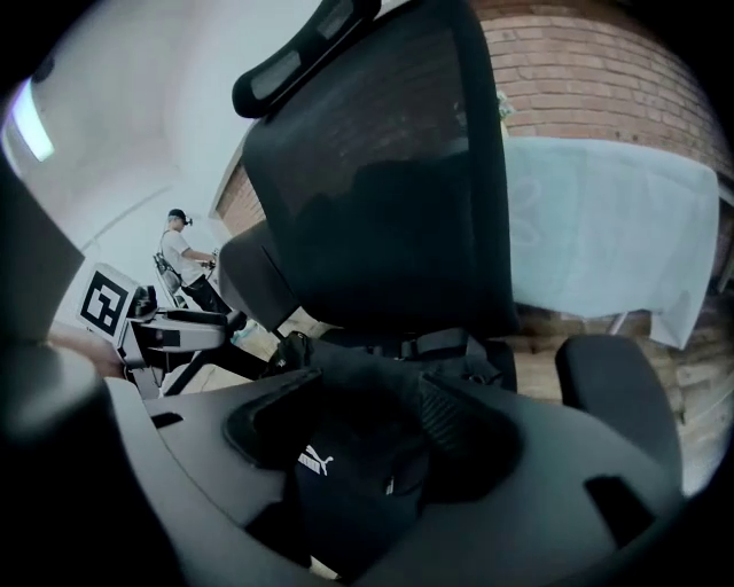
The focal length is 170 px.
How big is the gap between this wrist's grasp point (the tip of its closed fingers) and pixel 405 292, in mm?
205

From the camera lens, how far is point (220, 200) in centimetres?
148.8

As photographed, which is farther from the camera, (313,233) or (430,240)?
(313,233)

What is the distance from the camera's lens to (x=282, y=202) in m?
0.30

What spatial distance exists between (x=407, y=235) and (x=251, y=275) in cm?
59.6

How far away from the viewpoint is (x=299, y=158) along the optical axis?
240 mm

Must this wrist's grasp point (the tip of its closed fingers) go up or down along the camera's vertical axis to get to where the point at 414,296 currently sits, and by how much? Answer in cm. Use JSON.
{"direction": "up", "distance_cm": 4.3}

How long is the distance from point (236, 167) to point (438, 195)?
5.825ft

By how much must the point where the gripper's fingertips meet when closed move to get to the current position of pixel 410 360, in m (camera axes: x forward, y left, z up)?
(0.216, -0.086, -0.085)

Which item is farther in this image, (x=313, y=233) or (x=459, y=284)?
(x=313, y=233)

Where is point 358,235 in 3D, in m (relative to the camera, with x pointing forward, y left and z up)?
(0.269, 0.019, 0.088)

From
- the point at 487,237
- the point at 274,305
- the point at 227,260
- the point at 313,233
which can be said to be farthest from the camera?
the point at 274,305

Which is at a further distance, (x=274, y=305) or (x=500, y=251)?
(x=274, y=305)

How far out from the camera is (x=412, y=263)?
0.26 metres

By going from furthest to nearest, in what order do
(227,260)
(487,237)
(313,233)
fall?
(227,260), (313,233), (487,237)

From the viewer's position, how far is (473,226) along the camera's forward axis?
0.617 ft

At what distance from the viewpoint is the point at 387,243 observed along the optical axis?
0.25 metres

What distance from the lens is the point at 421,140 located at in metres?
0.16

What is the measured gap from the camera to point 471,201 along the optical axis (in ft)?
0.57

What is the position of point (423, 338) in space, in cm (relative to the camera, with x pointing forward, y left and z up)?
(32.8, -10.7, -9.6)

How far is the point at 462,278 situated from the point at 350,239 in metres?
0.18

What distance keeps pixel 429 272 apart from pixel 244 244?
60.7 centimetres

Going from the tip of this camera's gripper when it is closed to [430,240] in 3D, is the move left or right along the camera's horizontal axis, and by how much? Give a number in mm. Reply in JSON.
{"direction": "right", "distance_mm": 89}

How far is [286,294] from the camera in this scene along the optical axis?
0.72 meters

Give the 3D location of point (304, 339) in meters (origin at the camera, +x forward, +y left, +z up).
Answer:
(0.361, 0.145, -0.109)

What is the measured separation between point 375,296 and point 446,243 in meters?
0.16

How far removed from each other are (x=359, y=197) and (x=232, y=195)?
1.96 m
